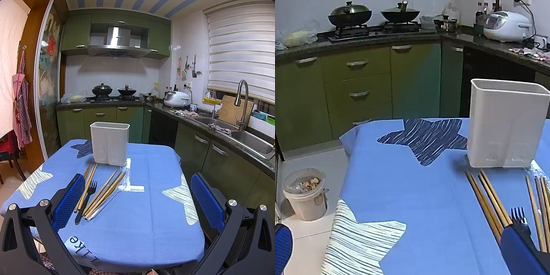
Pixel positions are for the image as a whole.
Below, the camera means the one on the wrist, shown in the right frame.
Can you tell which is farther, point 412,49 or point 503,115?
point 412,49

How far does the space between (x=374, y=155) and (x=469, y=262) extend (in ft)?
0.98

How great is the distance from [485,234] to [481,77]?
127.1 cm

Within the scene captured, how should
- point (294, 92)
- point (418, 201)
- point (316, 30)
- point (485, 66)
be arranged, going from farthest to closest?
1. point (316, 30)
2. point (294, 92)
3. point (485, 66)
4. point (418, 201)

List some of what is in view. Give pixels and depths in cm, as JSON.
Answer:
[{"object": "black fork", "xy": [519, 216], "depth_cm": 36.4}, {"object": "white utensil holder", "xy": [508, 124], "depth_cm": 42.4}, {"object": "blue tablecloth", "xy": [423, 257], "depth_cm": 30.4}, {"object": "small white bin", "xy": [306, 193], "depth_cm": 118.4}]

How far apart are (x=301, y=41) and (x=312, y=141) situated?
0.75m

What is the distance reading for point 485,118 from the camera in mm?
420

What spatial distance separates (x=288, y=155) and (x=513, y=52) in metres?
1.66

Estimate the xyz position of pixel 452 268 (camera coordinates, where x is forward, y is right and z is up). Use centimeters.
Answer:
(28.8, 5.4, -16.5)

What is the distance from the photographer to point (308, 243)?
1.11 m

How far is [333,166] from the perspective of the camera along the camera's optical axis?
66.30 inches

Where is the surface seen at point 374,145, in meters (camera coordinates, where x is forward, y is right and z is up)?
(0.551, -0.084, -0.018)

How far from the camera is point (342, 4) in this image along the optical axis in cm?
184.8

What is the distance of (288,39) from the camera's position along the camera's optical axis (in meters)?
1.54

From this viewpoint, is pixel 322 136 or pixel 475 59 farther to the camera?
pixel 322 136

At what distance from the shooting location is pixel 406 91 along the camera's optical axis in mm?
1877

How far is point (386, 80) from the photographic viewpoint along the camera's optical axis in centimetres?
176.0

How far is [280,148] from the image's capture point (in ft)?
5.47
